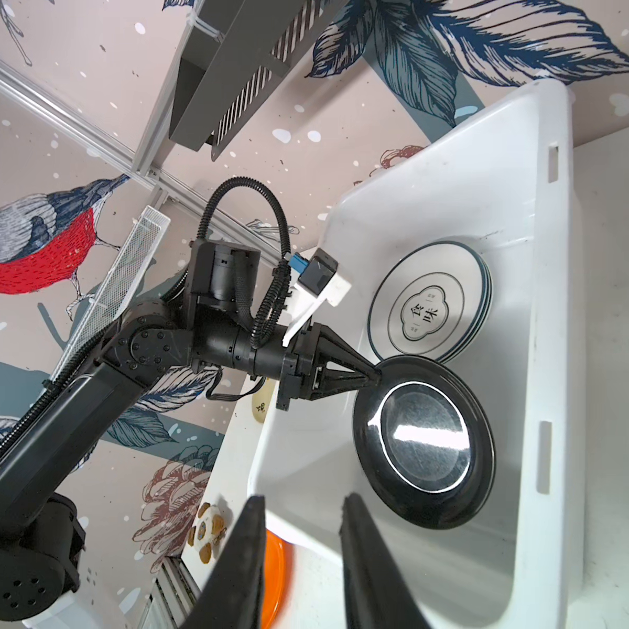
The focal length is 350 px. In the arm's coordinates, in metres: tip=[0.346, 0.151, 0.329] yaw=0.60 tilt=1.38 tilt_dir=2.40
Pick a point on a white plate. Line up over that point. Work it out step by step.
White plate: pixel (432, 295)
Spot straight below the gripper: (558, 594)
Gap right in the image ~ -0.045 m
Gap up in the image ~ 0.326 m
Image right, in the arm's axes = (cos(yaw), sin(yaw)) = (cos(0.60), sin(0.60)) = (0.825, 0.565)
Image up, in the arm's axes = (-sin(yaw), cos(yaw)) = (-0.565, 0.825)
Move = gap right * image right + gap up * image up = -0.045 * (0.825, 0.565) + 0.326 * (-0.565, 0.825) = (-0.221, 0.244) m
New position = tip + move = (0.346, 0.151) + (-0.221, 0.244) = (0.125, 0.395) m
Length of the move = sqrt((-0.221)**2 + 0.244**2) = 0.329 m
Lined up before moving (within 0.02 m)? 0.329 >= 0.02, so no
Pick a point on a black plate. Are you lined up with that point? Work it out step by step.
Black plate: pixel (421, 429)
Spot straight below the gripper: (558, 594)
Gap right in the image ~ -0.084 m
Gap up in the image ~ 0.140 m
Image right, in the arm's axes = (cos(yaw), sin(yaw)) = (cos(0.60), sin(0.60)) = (0.825, 0.565)
Image up, in the arm's axes = (-sin(yaw), cos(yaw)) = (-0.565, 0.825)
Move = gap right * image right + gap up * image up = -0.084 * (0.825, 0.565) + 0.140 * (-0.565, 0.825) = (-0.148, 0.068) m
New position = tip + move = (0.346, 0.151) + (-0.148, 0.068) = (0.198, 0.219) m
Length of the move = sqrt((-0.148)**2 + 0.068**2) = 0.163 m
Lined up (within 0.02 m)? 0.163 >= 0.02, so no
